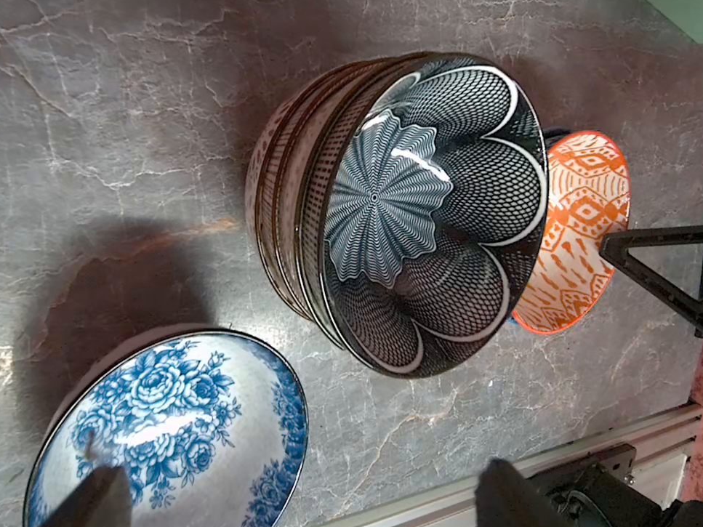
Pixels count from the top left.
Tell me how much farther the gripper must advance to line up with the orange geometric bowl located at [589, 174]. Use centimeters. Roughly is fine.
22 centimeters
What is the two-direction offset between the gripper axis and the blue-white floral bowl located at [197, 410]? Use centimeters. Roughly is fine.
left 5 centimeters and down 11 centimeters
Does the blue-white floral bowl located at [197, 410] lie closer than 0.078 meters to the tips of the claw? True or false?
false
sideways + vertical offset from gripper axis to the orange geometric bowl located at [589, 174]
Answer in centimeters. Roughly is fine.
right 18 centimeters and down 3 centimeters
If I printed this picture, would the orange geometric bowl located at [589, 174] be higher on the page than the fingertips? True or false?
true
